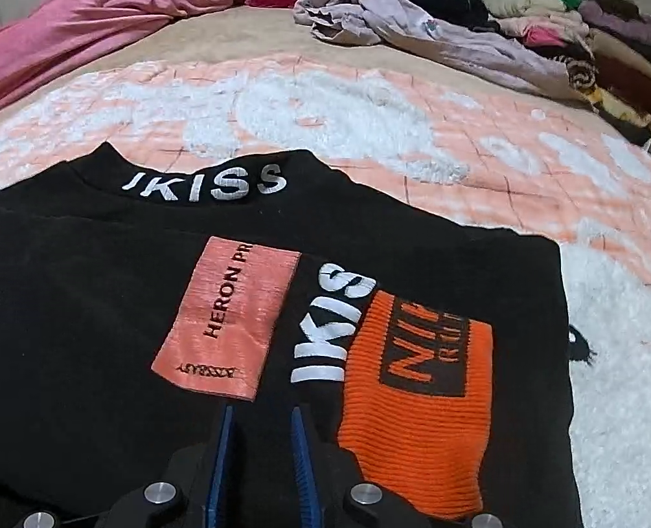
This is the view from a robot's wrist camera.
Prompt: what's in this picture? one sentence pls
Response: A black garment with white lettering and pink and orange patches lies on a fluffy peach and white blanket, with gripper fingers at the bottom edge.

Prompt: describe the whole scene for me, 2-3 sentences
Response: A black top is spread on a fluffy peach and white blanket, with two blue-edged gripper fingers reaching in from the bottom. Behind it there's a tan surface with pink fabric at the left and a crumpled pale purple garment toward the right. A pile of mixed clothes sits in the top right corner.

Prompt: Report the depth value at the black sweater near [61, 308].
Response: 131 mm, roughly.

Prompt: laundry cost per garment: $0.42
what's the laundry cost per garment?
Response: $0.42 per garment

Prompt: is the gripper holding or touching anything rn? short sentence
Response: The gripper fingers are open over the black garment with nothing held between them, and I can't tell if they're touching it.

